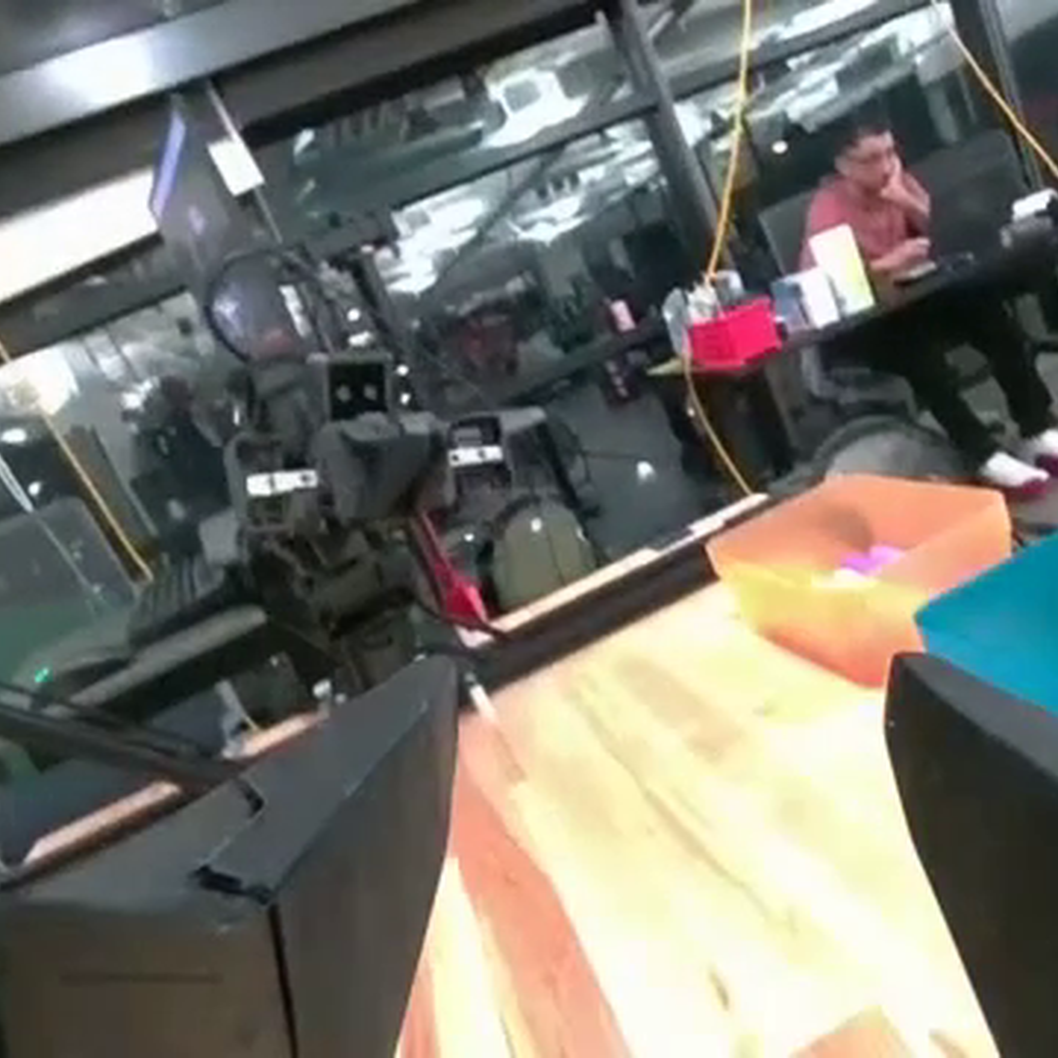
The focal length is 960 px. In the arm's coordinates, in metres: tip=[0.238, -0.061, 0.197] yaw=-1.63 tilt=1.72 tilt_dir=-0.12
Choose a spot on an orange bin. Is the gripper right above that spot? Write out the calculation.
Orange bin: at (827, 612)
Going straight down, the gripper lands: below the image
Gap right in the image ≈ 0.068 m
Gap up in the image ≈ 0.415 m
Image right, in the arm's axes = (cos(yaw), sin(yaw)) = (cos(-1.63), sin(-1.63)) = (-0.059, -0.998)
Image up, in the arm's axes = (-sin(yaw), cos(yaw)) = (0.998, -0.059)
Move = gap right × image right + gap up × image up = 0.068 × (-0.059, -0.998) + 0.415 × (0.998, -0.059) = (0.410, -0.092) m
New position = tip + move = (0.238, -0.061) + (0.410, -0.092) = (0.648, -0.153) m
Distance to move = √(0.410² + (-0.092)²) = 0.420 m
Lined up (within 0.02 m)? 0.420 ≥ 0.02, so no
